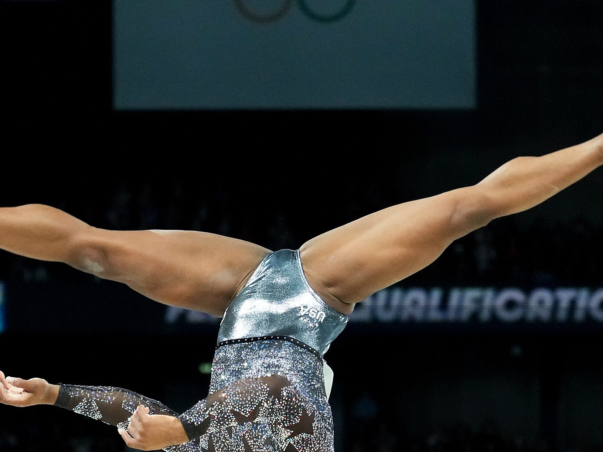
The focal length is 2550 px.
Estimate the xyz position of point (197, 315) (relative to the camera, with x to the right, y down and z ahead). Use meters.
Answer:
(-1.40, 1.20, 34.35)

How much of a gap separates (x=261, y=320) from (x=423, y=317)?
77.4 feet

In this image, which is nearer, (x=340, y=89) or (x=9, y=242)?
(x=9, y=242)

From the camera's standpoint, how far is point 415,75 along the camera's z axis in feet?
116

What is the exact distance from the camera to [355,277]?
11155 mm

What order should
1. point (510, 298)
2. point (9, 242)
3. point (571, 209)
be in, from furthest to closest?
point (571, 209) → point (510, 298) → point (9, 242)

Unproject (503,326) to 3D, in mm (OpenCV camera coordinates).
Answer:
(2723, 1353, 34432)

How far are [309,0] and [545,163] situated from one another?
25135mm

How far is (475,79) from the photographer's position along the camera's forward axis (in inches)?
1440

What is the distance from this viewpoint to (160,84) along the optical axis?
35654 millimetres

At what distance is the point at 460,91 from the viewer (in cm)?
3530

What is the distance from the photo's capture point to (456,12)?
35.0 m

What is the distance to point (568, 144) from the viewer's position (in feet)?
142

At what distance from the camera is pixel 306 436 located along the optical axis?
10074mm

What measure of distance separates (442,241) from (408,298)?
23517mm

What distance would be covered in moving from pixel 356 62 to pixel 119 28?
3323 millimetres

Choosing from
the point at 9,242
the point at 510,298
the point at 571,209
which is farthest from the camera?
the point at 571,209

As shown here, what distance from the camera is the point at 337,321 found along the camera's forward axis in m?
11.3

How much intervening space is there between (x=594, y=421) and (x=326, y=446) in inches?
1304

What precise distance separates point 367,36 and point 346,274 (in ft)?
80.1

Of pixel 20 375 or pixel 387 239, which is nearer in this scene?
pixel 387 239

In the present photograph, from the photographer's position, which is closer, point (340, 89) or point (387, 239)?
point (387, 239)

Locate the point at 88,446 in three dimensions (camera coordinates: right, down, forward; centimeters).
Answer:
(-290, 301, 3475)
